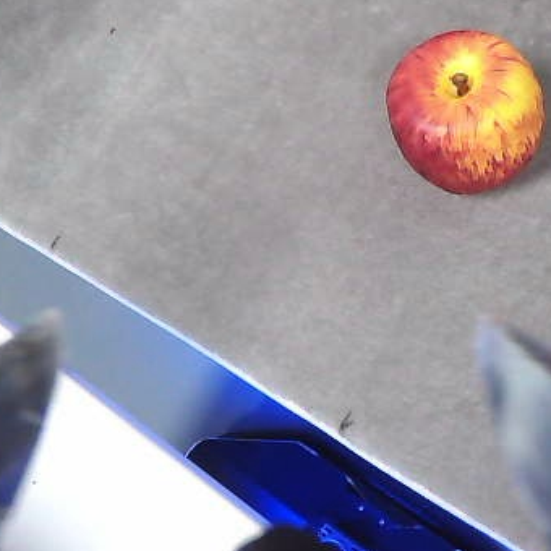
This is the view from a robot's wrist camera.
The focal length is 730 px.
Input: Can you tell how far the apple at 464,93 is from the camera? I need it in cm. Leave out the unit.
Output: 32.9
Input: Relative to the hand, does the apple at 464,93 fall on the left or right?
Output: right
